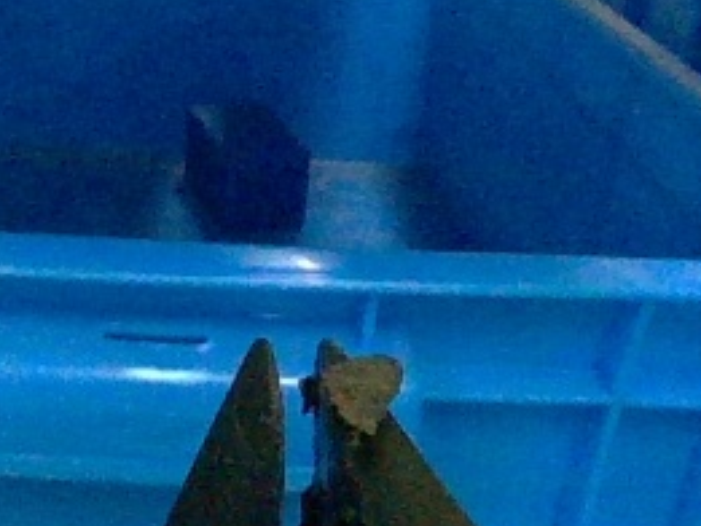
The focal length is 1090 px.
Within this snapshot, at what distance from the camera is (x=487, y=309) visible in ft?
0.71

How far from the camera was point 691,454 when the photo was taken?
0.24 m

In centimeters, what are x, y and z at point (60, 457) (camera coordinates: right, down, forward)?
(-5.5, 3.7, 20.4)

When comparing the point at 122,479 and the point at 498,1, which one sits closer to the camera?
the point at 122,479

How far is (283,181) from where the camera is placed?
1.825 ft

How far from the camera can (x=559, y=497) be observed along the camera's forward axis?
247 mm

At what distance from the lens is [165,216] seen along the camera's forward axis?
22.47 inches

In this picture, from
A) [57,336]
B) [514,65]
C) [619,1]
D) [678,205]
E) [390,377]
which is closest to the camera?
[390,377]

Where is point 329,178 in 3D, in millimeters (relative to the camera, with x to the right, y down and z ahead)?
(-13, -48, 621)

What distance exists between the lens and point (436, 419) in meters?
0.23

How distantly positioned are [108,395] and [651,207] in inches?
8.04

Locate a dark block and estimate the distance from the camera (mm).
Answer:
(251,165), 547 mm

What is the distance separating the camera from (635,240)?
35.8 centimetres

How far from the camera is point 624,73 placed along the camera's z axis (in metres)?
0.37

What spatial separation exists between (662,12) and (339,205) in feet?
0.88

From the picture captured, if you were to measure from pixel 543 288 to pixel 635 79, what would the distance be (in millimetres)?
175

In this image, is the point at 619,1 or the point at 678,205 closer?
the point at 678,205
